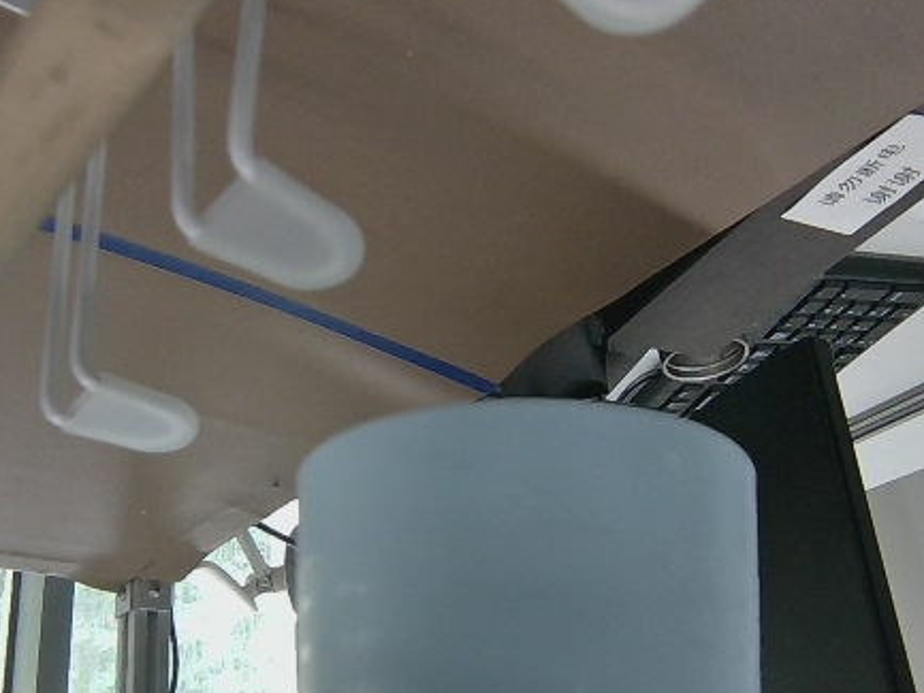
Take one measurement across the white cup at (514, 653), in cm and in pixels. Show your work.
Physical span ~ 6.3 cm
Edges: (301, 653), (756, 653)
Apparent span = 756 - 301 = 455 px
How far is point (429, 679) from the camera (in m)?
0.122
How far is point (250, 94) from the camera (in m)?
0.331
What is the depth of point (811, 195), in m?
0.481
